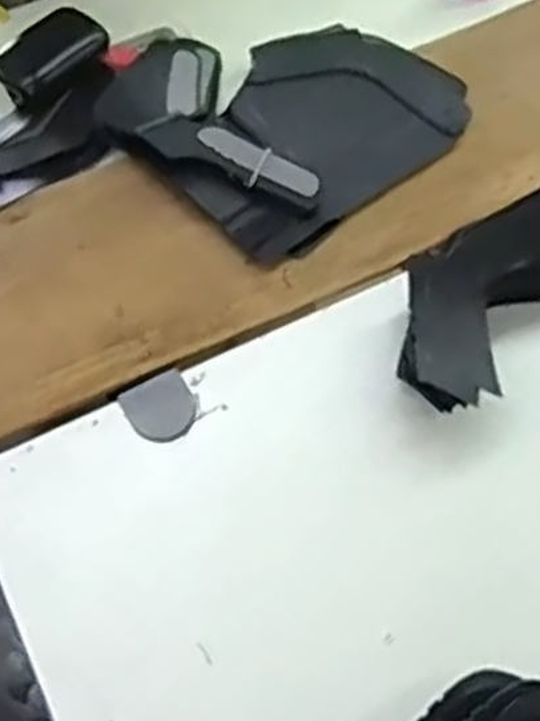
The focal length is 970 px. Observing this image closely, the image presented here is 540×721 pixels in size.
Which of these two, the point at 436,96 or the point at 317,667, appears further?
the point at 436,96

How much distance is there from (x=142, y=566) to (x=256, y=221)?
0.769ft

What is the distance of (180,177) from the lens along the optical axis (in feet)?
2.162

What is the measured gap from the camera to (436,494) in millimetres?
586

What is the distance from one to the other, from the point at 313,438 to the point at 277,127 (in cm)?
23.6

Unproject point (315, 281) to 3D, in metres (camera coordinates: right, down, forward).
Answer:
(0.030, -0.053, 0.642)

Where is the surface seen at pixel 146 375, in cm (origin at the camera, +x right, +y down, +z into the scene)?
(-7.8, 0.9, 61.0)

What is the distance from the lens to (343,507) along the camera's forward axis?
58.3cm

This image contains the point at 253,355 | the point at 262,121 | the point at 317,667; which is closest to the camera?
the point at 317,667

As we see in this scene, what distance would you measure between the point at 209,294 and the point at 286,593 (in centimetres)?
19.6

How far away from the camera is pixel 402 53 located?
2.412ft

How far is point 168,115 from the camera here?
26.48 inches

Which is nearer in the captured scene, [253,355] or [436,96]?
[253,355]

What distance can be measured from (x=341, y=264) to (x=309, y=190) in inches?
2.11

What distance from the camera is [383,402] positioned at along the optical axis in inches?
24.05

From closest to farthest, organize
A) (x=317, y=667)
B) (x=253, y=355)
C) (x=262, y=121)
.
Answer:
(x=317, y=667)
(x=253, y=355)
(x=262, y=121)

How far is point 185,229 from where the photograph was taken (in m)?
0.651

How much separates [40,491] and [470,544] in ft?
0.841

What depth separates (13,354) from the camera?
60.8 cm

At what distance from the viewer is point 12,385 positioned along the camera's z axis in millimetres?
597

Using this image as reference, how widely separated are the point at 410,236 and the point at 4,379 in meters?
0.285

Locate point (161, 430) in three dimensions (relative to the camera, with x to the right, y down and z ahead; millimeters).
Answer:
(-67, 43, 603)

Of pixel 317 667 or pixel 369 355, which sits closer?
pixel 317 667
